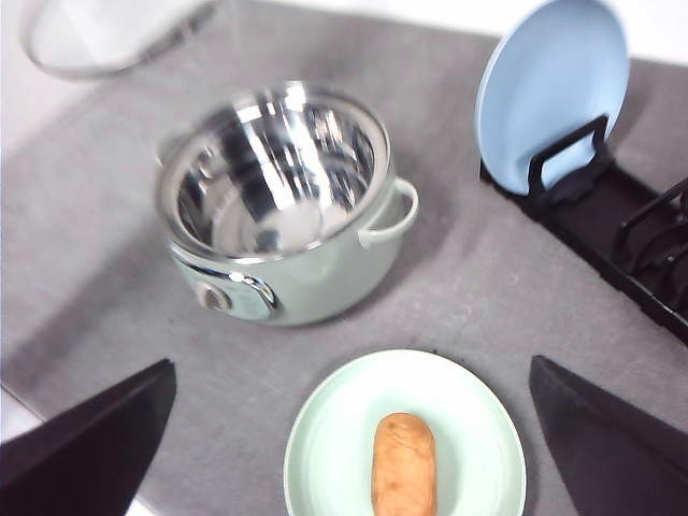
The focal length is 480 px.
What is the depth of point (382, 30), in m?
0.841
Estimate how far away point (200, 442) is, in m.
0.471
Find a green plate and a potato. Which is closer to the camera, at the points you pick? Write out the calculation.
Green plate: at (333, 430), depth ≈ 44.7 cm
Potato: at (404, 464), depth ≈ 37.8 cm
Comparison: 37.8 < 44.7
Closer to the camera: potato
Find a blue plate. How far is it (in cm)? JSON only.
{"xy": [550, 91], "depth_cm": 53.0}
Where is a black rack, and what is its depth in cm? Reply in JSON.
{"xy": [602, 220], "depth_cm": 53.2}
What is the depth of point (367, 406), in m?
0.456
